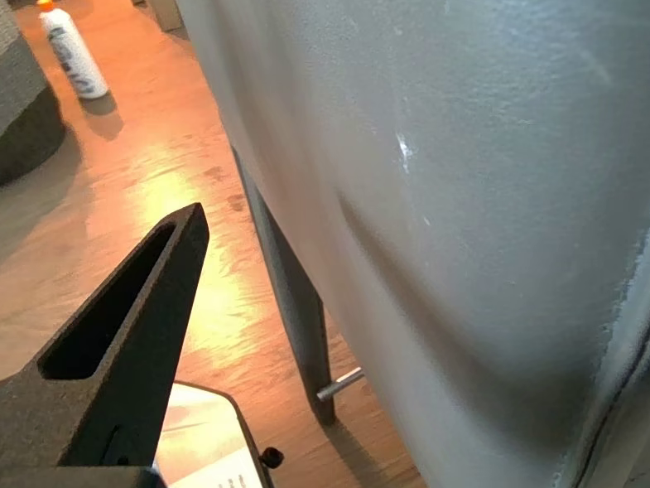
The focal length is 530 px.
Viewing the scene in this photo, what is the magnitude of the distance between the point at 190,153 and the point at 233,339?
0.539 m

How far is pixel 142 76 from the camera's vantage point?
1584 millimetres

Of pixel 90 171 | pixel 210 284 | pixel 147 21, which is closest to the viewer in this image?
pixel 210 284

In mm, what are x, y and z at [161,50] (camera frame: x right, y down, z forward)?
(-500, -597, 1677)

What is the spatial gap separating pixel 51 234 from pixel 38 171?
270 millimetres

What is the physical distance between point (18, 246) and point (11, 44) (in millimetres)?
494

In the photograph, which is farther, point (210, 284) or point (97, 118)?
point (97, 118)

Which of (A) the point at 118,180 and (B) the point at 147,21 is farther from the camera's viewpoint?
(B) the point at 147,21

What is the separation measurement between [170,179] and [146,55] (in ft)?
2.166

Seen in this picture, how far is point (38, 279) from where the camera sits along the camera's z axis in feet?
3.610

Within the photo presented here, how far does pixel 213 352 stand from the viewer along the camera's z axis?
89.2 centimetres

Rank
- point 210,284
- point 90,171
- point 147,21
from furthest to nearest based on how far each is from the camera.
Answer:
point 147,21 > point 90,171 > point 210,284

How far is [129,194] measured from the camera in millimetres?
1211

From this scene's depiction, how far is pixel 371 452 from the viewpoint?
73.7 cm

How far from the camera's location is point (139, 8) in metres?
1.951

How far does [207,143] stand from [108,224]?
28.7 cm

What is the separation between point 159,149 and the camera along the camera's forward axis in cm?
130.8

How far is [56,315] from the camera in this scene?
102.2cm

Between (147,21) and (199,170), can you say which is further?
(147,21)

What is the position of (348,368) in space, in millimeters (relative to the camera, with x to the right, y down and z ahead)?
(39, 198, 848)

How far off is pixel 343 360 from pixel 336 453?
15.8cm

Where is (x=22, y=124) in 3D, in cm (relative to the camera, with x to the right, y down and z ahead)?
(-72.4, -28.8, 134.1)

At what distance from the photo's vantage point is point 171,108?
1.420 meters
